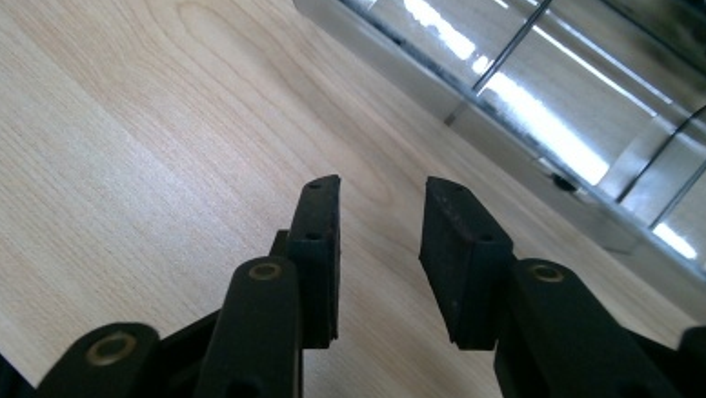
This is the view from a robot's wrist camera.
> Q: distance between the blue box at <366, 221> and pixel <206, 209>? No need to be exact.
I don't see the blue box anywhere in the frame.
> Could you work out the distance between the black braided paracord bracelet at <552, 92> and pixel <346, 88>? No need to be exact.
This photo doesn't show any black braided paracord bracelet.
